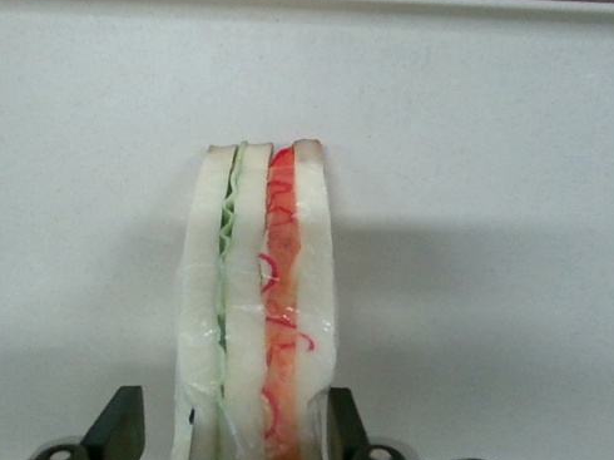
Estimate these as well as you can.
Input: When you look at this picture and think about how far things are from the camera, which would you say is nearer, point (23, 416) or point (270, 213)?
Output: Point (270, 213)
Input: distance camera point (340, 192)
Output: 8.0in
Input: Who's closer to the camera, point (154, 448) or point (30, 57)?
Output: Point (30, 57)
